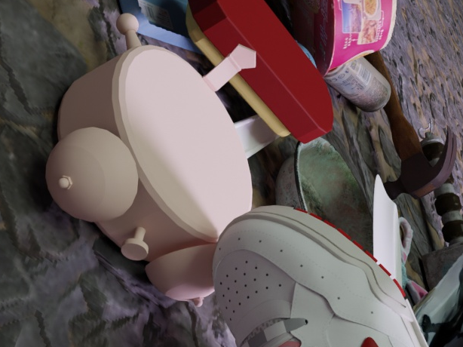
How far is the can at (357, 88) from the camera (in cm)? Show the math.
Edge pixels: (339, 66), (384, 107)
Actual size ≈ 7.6 cm
Size in the image = √((384 − 339)² + (107 − 66)²) = 61 px
Focal length ≈ 690 px
Depth = focal length × actual size / size in the image = 690 × 7.6 / 61 = 86.0 cm
